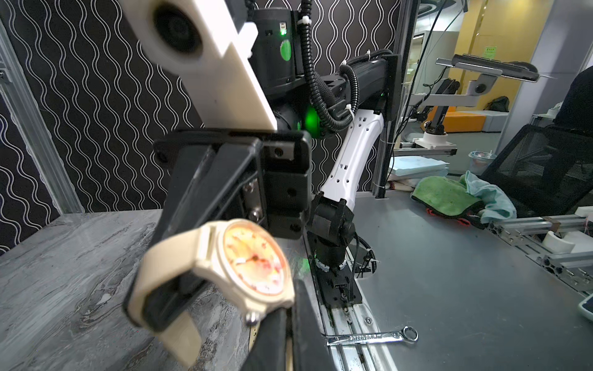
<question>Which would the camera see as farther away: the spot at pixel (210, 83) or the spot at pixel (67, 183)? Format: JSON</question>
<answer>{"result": "spot at pixel (67, 183)"}</answer>
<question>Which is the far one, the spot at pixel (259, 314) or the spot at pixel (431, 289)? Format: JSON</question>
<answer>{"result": "spot at pixel (431, 289)"}</answer>
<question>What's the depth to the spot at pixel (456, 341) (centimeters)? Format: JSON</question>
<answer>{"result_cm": 33.1}</answer>
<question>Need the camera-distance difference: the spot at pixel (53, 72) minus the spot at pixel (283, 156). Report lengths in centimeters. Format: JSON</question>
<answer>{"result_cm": 42.0}</answer>
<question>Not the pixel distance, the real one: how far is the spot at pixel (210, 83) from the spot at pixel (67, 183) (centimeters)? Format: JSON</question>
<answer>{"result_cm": 87.1}</answer>
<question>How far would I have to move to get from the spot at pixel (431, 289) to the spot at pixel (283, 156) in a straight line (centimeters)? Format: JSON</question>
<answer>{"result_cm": 46.1}</answer>
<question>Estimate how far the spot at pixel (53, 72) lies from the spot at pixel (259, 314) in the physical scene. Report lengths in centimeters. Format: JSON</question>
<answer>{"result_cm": 84.6}</answer>
